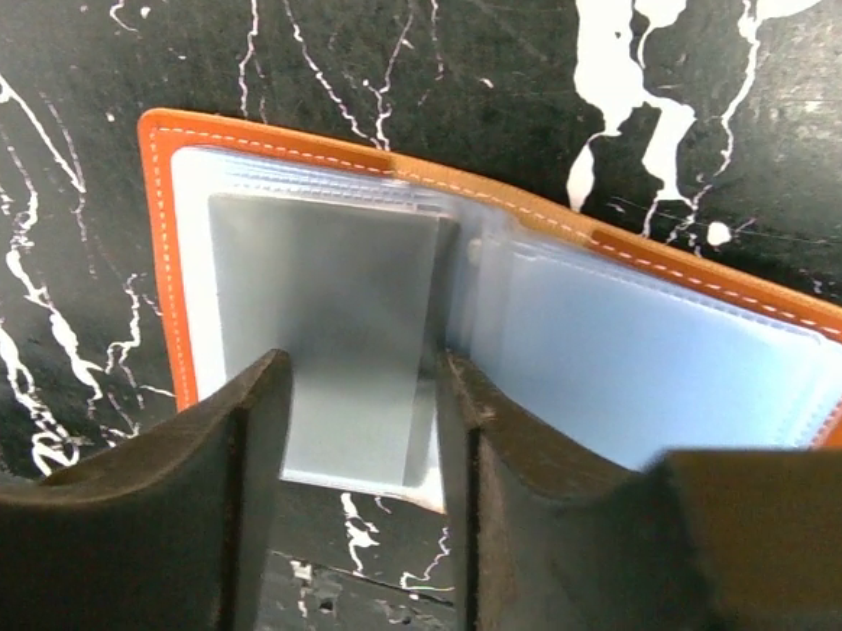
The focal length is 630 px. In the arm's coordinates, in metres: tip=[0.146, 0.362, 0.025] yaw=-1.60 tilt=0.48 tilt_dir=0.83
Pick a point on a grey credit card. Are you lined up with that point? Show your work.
Grey credit card: at (334, 275)
Spot straight below the gripper: (362, 360)
Offset right in the image ≈ -0.006 m
Offset up in the image ≈ 0.023 m
Image right, in the arm's axes = (cos(yaw), sin(yaw)) = (cos(-1.60), sin(-1.60)) = (-0.029, -1.000)
Image up, in the arm's axes = (-sin(yaw), cos(yaw)) = (1.000, -0.029)
Move = offset right · image right + offset up · image up = -0.006 · (-0.029, -1.000) + 0.023 · (1.000, -0.029) = (0.023, 0.005) m
Goal = tip + move = (0.146, 0.362) + (0.023, 0.005) = (0.169, 0.367) m
Length of the move = √(0.023² + 0.005²) = 0.024 m
Lined up (within 0.02 m)? 0.024 ≥ 0.02, so no
